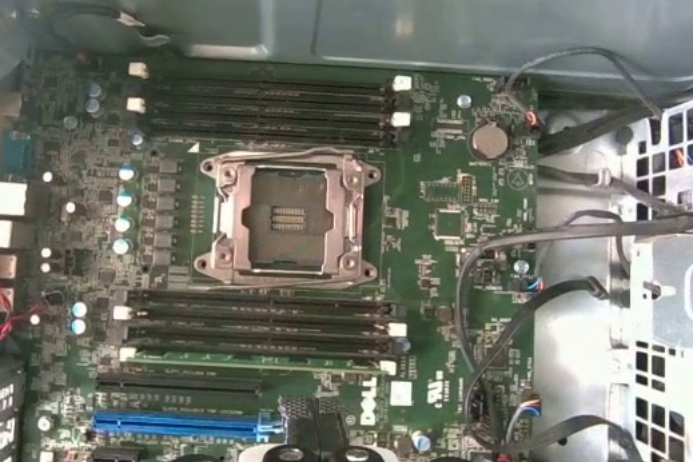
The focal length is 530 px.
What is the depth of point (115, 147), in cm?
30.6
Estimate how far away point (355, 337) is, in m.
0.294
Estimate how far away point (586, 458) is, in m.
0.311
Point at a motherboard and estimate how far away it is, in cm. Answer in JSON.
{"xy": [251, 230], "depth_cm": 29.9}
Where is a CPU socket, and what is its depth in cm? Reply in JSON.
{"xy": [286, 206], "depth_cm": 30.1}
